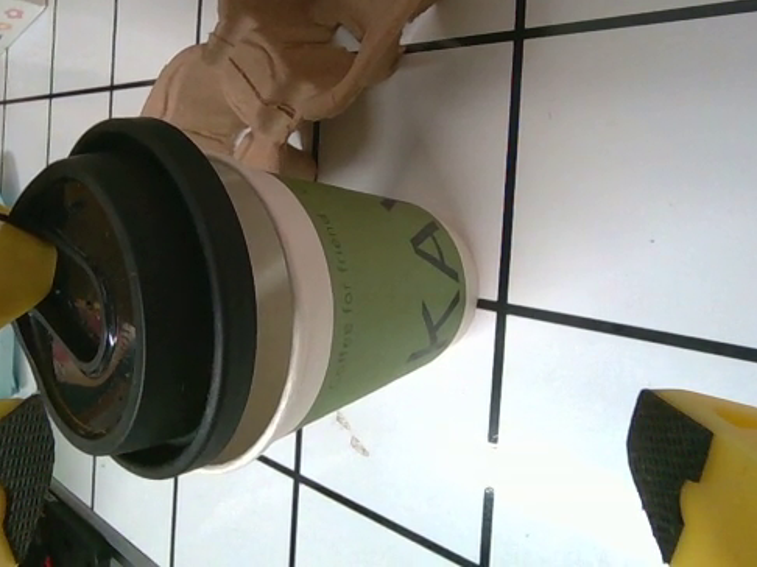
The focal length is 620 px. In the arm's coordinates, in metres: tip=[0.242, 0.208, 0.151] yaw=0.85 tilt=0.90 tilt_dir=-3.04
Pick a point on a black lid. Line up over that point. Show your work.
Black lid: pixel (139, 345)
Spot straight below the gripper: (637, 334)
Offset right in the picture ≈ -0.048 m
Offset up in the picture ≈ 0.010 m
Picture right, in the arm's axes = (cos(yaw), sin(yaw)) = (cos(0.85), sin(0.85)) = (0.660, 0.751)
Picture up, in the arm's axes = (-sin(yaw), cos(yaw)) = (-0.751, 0.660)
Move = offset right * picture right + offset up * picture up = -0.048 * (0.660, 0.751) + 0.010 * (-0.751, 0.660) = (-0.039, -0.029) m
Goal = tip + move = (0.242, 0.208) + (-0.039, -0.029) = (0.203, 0.179) m
Distance to move = sqrt((-0.039)^2 + (-0.029)^2) = 0.049 m
Lined up already (within 0.02 m)? 0.049 >= 0.02, so no
